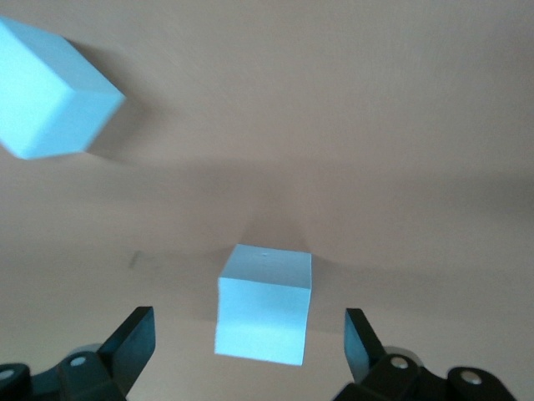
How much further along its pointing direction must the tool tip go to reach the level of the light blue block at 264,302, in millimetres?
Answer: around 36mm
